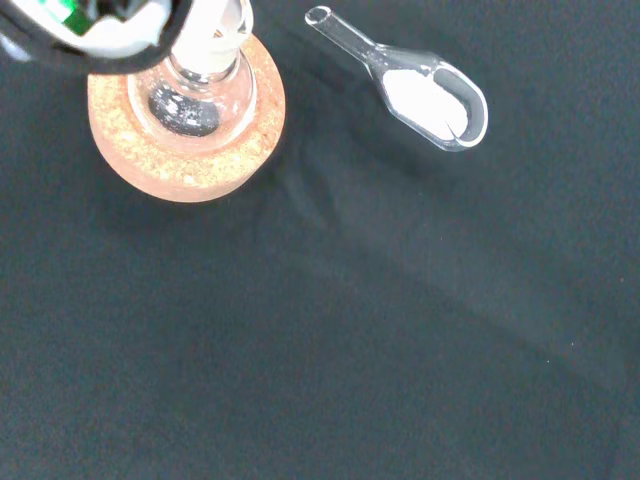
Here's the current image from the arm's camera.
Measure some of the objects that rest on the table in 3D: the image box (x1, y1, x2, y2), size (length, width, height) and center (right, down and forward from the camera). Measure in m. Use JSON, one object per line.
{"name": "round cork ring", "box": [88, 35, 285, 203], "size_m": [0.078, 0.057, 0.030], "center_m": [-0.053, -0.045, 0.260]}
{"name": "clear glass scoop", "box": [305, 6, 488, 151], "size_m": [0.105, 0.033, 0.019], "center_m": [0.039, -0.083, 0.308]}

